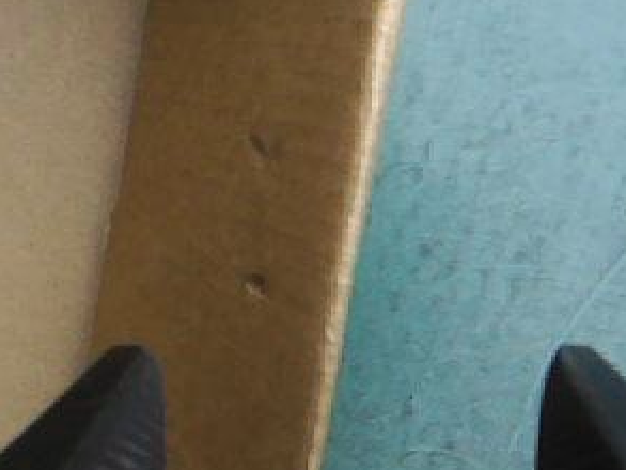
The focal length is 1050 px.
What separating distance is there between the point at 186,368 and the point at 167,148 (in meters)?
0.05

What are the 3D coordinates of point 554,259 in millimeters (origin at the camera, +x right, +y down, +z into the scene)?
(60, 6, 264)

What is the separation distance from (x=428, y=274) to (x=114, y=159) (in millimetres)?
82

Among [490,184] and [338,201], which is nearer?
[338,201]

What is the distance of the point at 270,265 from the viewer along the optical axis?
17.5 cm

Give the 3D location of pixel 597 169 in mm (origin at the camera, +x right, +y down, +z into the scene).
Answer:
(71, -16, 263)

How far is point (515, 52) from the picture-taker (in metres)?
0.26

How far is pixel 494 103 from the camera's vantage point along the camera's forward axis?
0.26m

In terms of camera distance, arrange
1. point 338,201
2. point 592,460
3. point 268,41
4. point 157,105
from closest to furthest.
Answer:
point 592,460, point 338,201, point 268,41, point 157,105

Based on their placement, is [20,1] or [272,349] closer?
[272,349]

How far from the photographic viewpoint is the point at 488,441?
266mm

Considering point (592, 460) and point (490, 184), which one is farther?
point (490, 184)

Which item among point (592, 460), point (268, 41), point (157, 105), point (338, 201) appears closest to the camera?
point (592, 460)

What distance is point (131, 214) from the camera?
0.801ft

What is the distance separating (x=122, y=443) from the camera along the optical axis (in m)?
0.10

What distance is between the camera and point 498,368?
26.5 cm

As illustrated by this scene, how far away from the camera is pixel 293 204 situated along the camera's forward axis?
0.17 m

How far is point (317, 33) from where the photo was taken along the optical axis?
0.17 meters

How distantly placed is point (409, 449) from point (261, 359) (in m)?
0.10

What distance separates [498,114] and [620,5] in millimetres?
42

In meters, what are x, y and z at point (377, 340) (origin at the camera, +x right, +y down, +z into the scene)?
(0.016, 0.026, 0.264)
